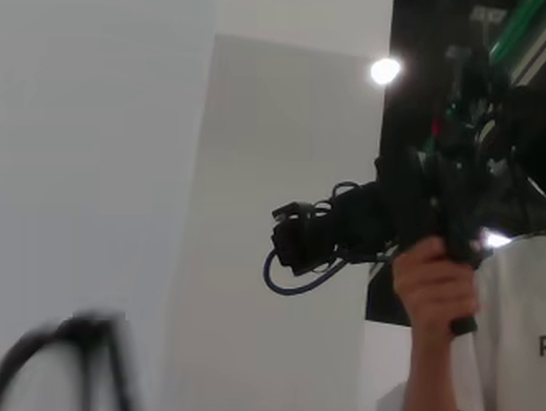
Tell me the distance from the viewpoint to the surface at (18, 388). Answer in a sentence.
The surface at (18, 388) has a depth from the camera of 76.9 cm.

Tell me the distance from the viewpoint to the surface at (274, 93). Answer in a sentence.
The surface at (274, 93) has a depth from the camera of 202.2 cm.

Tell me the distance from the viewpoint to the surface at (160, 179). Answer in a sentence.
The surface at (160, 179) has a depth from the camera of 86.2 cm.

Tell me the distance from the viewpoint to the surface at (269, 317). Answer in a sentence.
The surface at (269, 317) has a depth from the camera of 185.0 cm.

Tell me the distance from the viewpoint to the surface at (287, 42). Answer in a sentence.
The surface at (287, 42) has a depth from the camera of 207.2 cm.

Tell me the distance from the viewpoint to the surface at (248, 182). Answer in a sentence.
The surface at (248, 182) has a depth from the camera of 193.8 cm.

